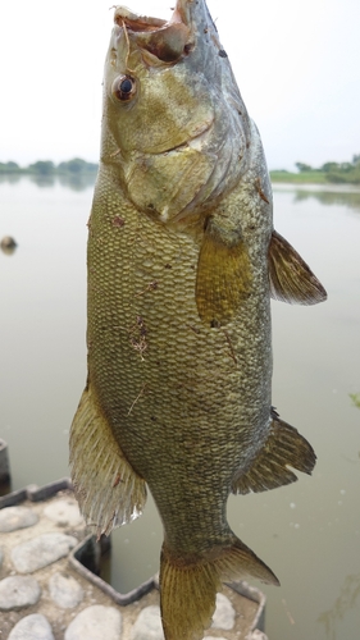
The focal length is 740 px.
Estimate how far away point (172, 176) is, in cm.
100.8
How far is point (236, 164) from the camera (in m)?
1.02
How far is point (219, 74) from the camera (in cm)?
102.7
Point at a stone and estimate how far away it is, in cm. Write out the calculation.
Pixel: (41, 552)
Endpoints: (13, 563), (76, 539)
Apparent size = sqrt((76 - 13)^2 + (563 - 539)^2) = 67 px
Actual size ≈ 20.0 cm
Distance from the camera = focal length * actual size / apparent size = 740 * 20.0 / 67 = 220.9 cm
